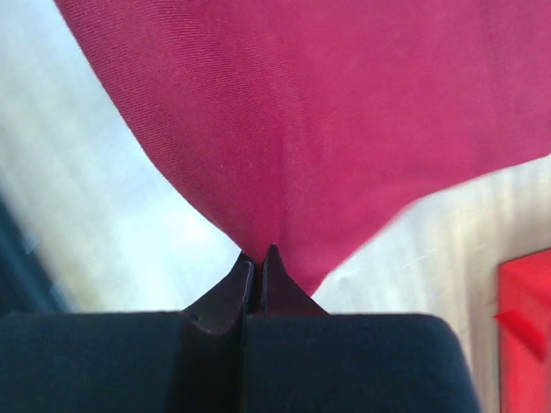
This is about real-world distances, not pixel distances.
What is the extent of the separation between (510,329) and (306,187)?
19.1 cm

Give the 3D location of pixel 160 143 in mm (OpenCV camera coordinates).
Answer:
(-41, -22, 121)

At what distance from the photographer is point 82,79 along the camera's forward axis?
0.190 metres

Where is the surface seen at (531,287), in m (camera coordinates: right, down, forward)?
(0.175, 0.055, 0.232)

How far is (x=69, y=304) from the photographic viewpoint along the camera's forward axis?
239 mm

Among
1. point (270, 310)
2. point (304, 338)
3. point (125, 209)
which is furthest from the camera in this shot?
point (125, 209)

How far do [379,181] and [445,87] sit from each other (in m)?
0.068

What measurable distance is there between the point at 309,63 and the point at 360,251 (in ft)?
0.435

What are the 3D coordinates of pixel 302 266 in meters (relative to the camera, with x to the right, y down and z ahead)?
(0.019, 0.041, 0.235)

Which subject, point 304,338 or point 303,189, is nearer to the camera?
point 304,338

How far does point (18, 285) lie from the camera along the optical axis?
0.744ft

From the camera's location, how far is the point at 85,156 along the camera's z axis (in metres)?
0.205

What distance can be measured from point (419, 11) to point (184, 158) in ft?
0.520

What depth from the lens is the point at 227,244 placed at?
0.772ft

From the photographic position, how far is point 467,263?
261 mm

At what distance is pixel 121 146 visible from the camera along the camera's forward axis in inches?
8.06

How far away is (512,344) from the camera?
0.264 m

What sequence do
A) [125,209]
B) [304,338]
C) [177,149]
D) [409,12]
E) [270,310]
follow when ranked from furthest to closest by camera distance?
[125,209]
[409,12]
[177,149]
[270,310]
[304,338]

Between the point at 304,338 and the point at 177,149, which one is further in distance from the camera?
the point at 177,149

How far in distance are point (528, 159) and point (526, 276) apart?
0.271 feet

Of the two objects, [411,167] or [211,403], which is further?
[411,167]

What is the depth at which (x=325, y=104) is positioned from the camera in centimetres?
20.4

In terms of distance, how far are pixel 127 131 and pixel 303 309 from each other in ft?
0.550
